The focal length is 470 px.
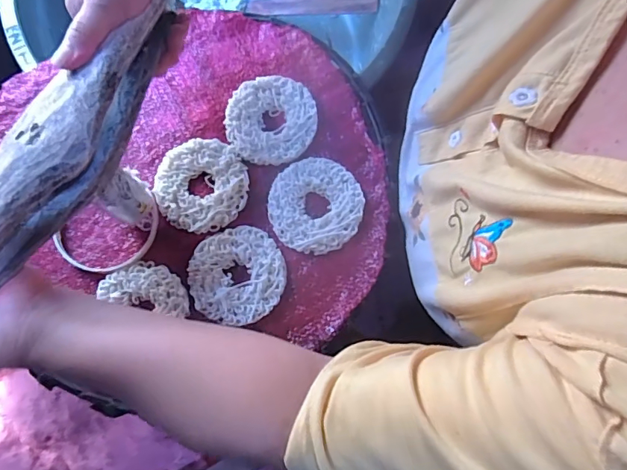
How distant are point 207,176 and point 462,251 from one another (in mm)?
225

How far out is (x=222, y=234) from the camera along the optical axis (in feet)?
1.276

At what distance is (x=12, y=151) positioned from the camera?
0.285 metres

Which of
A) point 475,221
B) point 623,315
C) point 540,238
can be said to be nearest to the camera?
point 623,315

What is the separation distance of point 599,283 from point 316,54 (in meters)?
0.317

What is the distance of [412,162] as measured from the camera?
0.365 metres

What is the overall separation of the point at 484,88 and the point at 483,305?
5.35 inches

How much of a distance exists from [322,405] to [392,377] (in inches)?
1.70

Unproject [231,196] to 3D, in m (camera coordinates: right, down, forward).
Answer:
(-0.069, -0.032, 0.394)

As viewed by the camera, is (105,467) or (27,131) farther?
(105,467)

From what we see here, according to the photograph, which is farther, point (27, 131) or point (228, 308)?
point (228, 308)

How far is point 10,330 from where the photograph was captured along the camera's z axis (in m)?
0.274

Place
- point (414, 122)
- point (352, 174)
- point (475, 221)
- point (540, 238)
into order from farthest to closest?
point (352, 174) → point (414, 122) → point (475, 221) → point (540, 238)

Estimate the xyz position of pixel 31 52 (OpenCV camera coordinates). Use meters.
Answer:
(-0.270, -0.175, 0.437)

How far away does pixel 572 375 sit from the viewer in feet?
0.571

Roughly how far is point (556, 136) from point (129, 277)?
31.4 cm

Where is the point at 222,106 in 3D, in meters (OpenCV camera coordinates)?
(-0.082, -0.116, 0.419)

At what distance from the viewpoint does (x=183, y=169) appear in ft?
1.315

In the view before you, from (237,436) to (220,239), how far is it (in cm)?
17.2

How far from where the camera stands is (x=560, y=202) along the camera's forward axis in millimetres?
211

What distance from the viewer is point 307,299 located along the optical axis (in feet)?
1.253

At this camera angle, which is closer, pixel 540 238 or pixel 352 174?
pixel 540 238

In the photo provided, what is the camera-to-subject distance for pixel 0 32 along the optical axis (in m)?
0.474
